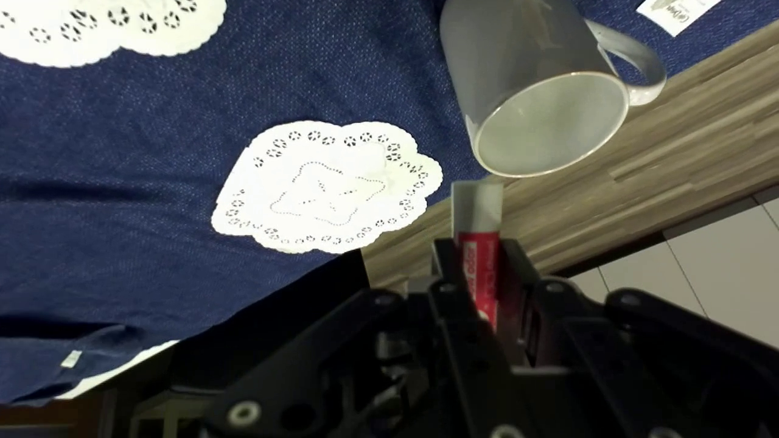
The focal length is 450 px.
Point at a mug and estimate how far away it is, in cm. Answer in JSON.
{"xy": [544, 96], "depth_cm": 28.1}
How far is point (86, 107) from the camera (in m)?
0.356
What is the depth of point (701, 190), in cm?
237.6
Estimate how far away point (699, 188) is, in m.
2.342
